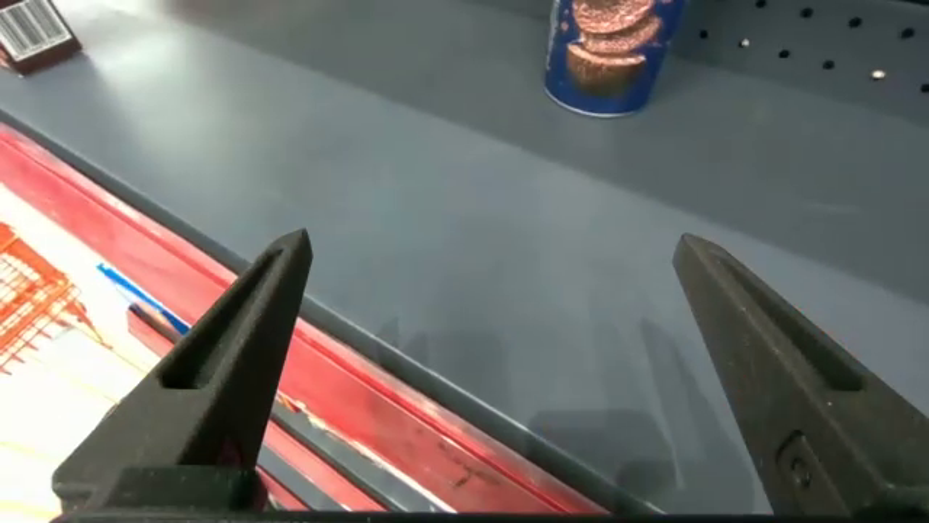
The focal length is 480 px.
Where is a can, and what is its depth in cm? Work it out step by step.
Location: (611, 35)
Opposite edges: (547, 58), (662, 58)
Size in the image = 662 − 547 = 115 px
Actual size ≈ 7.0 cm
Depth = focal length × actual size / size in the image = 480 × 7.0 / 115 = 29.2 cm
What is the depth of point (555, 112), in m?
0.31
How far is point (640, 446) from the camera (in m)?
0.17
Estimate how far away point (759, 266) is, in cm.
23.0
